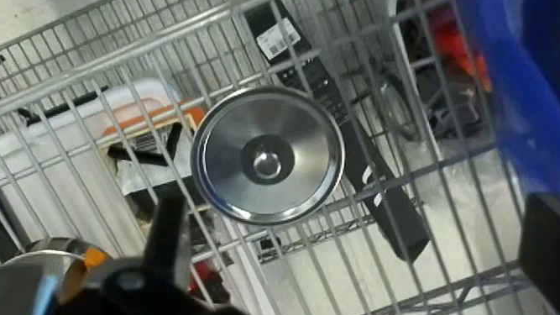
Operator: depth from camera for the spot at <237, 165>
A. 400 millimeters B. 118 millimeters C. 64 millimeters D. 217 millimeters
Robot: A.
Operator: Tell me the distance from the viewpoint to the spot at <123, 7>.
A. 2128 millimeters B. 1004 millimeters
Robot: B.
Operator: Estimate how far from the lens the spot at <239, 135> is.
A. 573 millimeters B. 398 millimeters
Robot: B.
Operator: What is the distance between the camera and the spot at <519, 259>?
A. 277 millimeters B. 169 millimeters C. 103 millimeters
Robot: B.
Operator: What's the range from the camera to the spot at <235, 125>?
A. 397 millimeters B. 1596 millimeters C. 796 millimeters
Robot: A.
